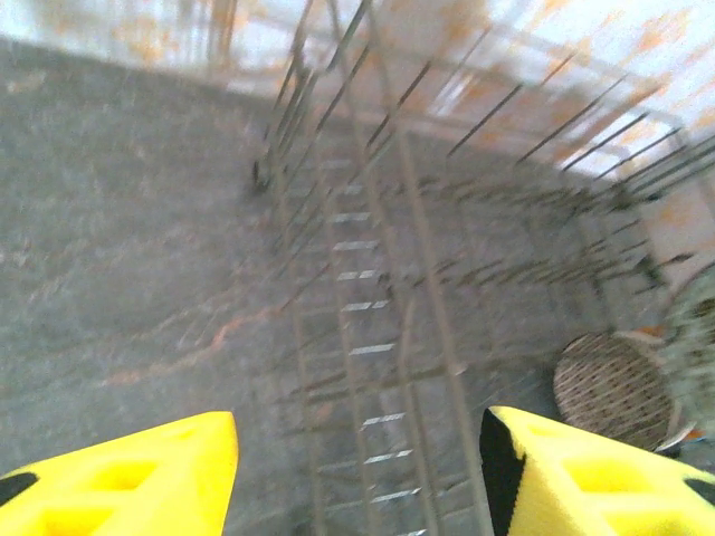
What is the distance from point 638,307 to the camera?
2.090ft

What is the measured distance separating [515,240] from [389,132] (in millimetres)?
218

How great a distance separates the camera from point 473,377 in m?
0.472

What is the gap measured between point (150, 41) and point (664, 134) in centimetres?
69.1

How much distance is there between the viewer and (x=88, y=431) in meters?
0.318

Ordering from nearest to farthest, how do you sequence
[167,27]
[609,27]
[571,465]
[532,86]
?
1. [571,465]
2. [167,27]
3. [609,27]
4. [532,86]

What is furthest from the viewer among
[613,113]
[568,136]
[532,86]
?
[568,136]

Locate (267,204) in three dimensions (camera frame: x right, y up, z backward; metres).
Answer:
(-0.086, 0.065, -0.447)

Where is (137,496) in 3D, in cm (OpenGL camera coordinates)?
(-3.0, -3.2, -6.1)

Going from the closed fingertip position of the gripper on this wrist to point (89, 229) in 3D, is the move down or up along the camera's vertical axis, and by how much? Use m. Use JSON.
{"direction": "up", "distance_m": 0.068}

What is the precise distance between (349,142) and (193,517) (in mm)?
488

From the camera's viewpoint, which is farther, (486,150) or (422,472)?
(486,150)

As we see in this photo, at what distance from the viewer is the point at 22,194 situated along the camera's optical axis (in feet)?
1.171

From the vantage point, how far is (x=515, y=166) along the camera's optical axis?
63.7cm

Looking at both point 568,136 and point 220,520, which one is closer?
point 220,520

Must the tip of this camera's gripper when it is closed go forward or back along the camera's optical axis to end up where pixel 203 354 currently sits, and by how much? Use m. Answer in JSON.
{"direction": "forward", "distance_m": 0.276}

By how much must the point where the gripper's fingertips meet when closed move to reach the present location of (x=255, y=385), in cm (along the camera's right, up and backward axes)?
(-8.5, -6.6, -28.4)

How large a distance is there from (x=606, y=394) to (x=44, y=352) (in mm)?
523

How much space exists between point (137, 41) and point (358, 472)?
0.453 metres

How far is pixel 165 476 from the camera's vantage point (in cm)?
6.6

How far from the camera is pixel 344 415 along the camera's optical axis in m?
0.400

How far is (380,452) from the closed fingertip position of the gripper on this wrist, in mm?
336

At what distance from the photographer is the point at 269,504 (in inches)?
13.73

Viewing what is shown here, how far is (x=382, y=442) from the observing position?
1.330ft

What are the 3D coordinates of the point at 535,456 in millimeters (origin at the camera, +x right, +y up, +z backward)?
(29, -30, -69)

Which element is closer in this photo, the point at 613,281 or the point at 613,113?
the point at 613,113

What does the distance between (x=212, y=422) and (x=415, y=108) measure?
20.63 inches
